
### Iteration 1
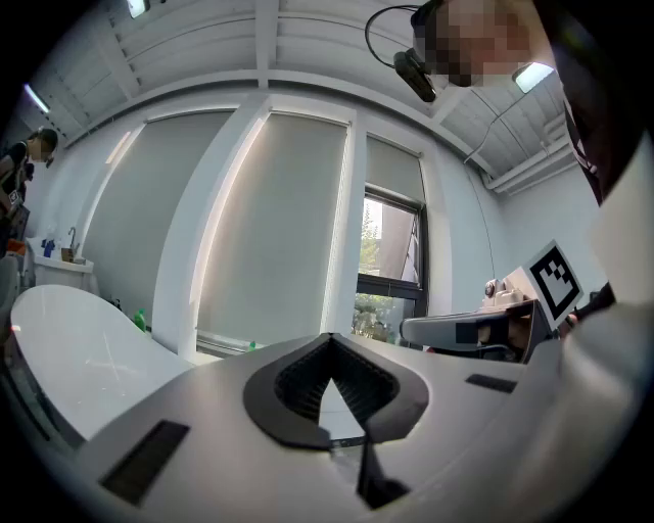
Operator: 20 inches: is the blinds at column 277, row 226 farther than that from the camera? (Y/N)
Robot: Y
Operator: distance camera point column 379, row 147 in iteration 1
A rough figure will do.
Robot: It's 50 inches away.

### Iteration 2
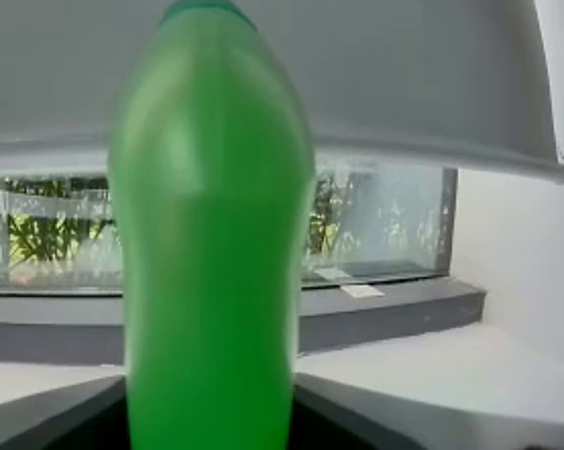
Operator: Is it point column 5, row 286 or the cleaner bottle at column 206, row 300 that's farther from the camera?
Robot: Point column 5, row 286 is farther.
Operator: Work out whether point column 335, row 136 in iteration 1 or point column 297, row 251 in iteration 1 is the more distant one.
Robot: Point column 335, row 136 in iteration 1 is further away.

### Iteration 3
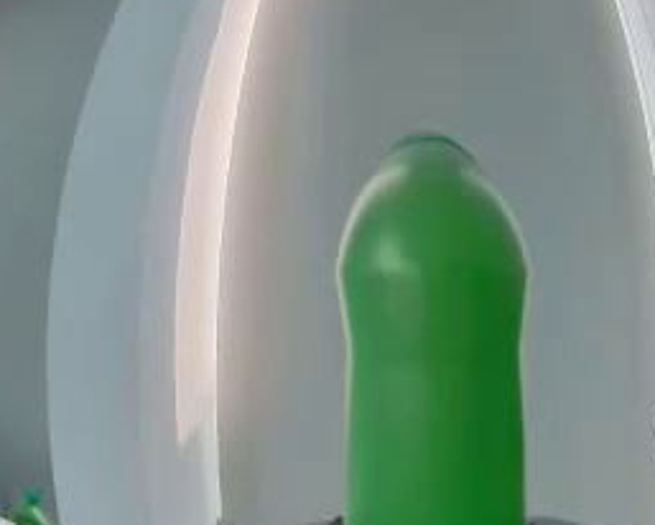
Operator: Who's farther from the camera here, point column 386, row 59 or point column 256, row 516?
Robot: It's point column 386, row 59.
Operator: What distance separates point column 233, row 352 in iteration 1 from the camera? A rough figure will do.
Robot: I'd say 33 inches.
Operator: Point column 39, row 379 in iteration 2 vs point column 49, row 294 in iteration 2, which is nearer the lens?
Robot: Closer: point column 39, row 379 in iteration 2
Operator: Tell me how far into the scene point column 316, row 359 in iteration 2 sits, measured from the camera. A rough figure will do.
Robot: The camera is 12 inches from point column 316, row 359 in iteration 2.
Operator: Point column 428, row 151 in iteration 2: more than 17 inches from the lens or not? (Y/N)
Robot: N
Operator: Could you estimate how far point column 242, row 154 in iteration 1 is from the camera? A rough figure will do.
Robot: Looks like 37 inches.
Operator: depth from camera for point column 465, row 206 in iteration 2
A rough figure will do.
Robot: I'd say 18 inches.
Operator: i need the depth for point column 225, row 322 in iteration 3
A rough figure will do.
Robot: Point column 225, row 322 in iteration 3 sits about 26 inches away.
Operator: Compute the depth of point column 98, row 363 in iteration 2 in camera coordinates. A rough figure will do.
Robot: 9 inches from the camera.
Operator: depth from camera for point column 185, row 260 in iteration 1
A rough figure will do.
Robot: It's roughly 25 inches from the lens.
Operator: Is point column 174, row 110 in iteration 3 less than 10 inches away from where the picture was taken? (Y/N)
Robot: N
